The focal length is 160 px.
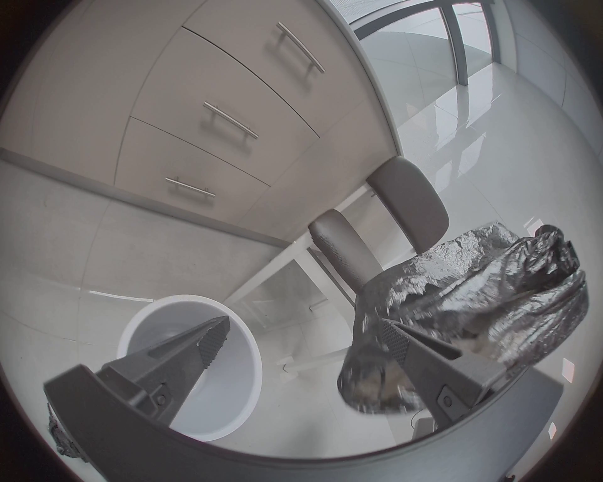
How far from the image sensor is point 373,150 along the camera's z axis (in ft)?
1.719

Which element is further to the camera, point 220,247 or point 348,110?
point 220,247

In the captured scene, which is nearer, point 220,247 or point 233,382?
point 233,382

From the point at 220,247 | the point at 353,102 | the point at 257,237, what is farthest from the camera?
the point at 257,237

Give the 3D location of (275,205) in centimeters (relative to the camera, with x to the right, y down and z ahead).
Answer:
(-9.8, -14.0, 61.2)

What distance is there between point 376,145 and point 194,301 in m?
0.691

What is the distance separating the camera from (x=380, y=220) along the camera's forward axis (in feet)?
3.271

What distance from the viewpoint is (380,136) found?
0.476 m

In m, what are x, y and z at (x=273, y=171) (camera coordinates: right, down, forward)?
(-0.089, -0.220, 0.484)

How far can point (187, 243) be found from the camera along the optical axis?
0.531 metres

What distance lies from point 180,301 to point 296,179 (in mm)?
483

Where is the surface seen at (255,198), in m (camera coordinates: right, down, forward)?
(-0.161, -0.151, 0.551)

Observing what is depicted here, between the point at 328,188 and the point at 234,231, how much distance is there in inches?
18.25

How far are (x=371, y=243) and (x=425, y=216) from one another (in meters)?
0.532

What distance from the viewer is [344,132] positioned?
436 millimetres

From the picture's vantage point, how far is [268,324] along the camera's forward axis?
599mm

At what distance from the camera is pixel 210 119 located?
0.292 m

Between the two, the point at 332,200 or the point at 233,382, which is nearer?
the point at 233,382

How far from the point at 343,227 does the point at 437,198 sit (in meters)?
0.446

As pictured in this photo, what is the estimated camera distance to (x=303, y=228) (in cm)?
80.9

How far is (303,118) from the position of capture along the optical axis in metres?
0.368

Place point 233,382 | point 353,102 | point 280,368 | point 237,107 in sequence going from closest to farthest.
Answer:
point 233,382 → point 237,107 → point 353,102 → point 280,368

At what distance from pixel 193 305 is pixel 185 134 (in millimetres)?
385
